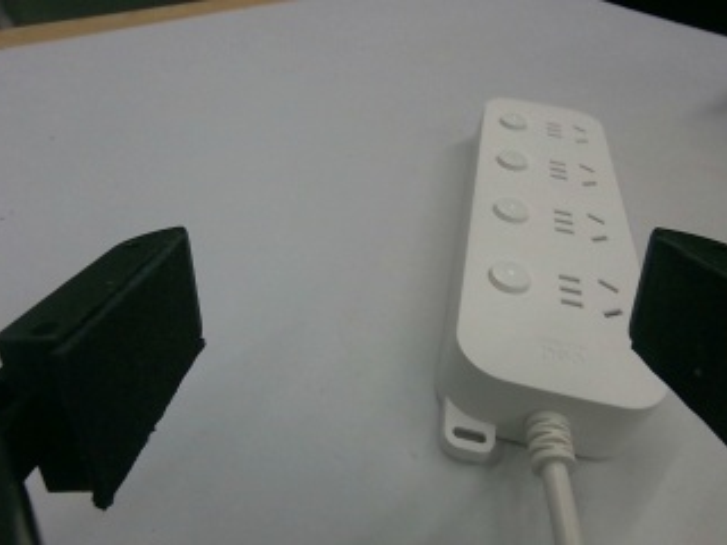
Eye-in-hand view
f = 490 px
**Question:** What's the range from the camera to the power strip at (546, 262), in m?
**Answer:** 0.186 m.

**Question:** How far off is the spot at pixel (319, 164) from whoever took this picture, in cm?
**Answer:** 28.1 cm.

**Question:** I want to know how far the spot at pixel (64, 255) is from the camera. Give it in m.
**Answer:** 0.214 m.

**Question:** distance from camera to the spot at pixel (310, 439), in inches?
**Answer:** 6.3 in.

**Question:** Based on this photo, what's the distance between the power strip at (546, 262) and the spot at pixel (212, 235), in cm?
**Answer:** 14.7 cm.

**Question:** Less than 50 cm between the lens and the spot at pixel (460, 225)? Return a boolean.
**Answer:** True

